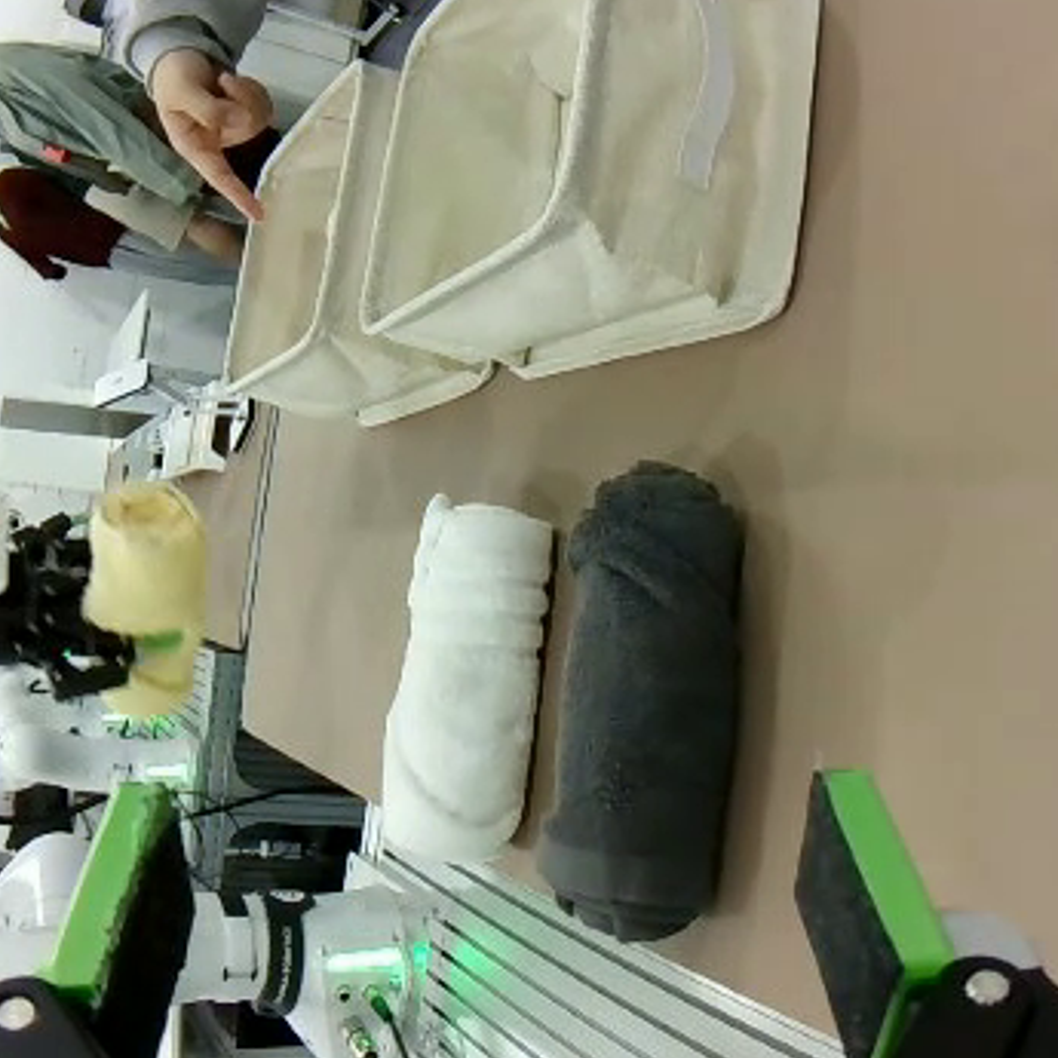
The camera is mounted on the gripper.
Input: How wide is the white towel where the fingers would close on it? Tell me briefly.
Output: My estimate is 0.08 m.
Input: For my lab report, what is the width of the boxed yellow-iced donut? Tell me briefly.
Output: I can't spot any boxed yellow-iced donut.
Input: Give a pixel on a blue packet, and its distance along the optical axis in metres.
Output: The camera can't see the blue packet from here.
